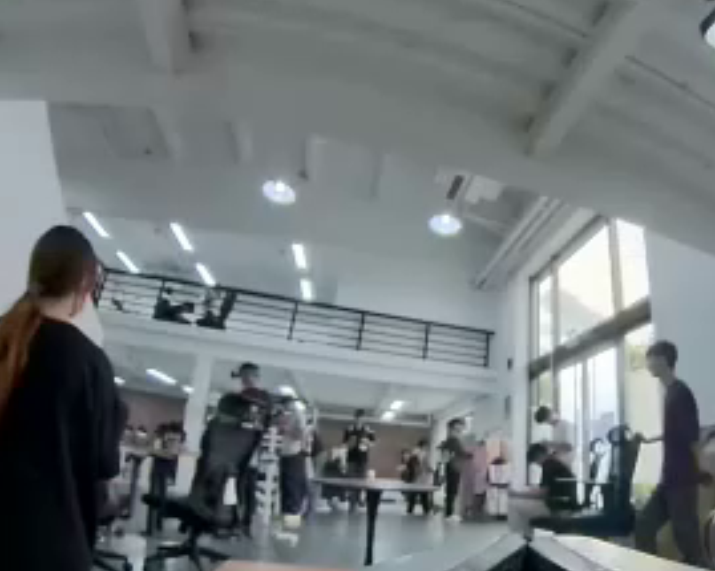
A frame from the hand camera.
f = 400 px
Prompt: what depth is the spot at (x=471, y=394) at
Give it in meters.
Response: 6.303 m.

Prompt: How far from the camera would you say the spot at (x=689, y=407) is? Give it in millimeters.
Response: 1646 mm.

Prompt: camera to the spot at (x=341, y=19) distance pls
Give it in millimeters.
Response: 1756 mm.

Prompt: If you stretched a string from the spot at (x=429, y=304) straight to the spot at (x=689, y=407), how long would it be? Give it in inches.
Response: 222.4 in.

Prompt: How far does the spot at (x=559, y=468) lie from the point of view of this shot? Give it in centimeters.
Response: 279.8 cm.

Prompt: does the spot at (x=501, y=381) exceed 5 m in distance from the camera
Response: Yes.

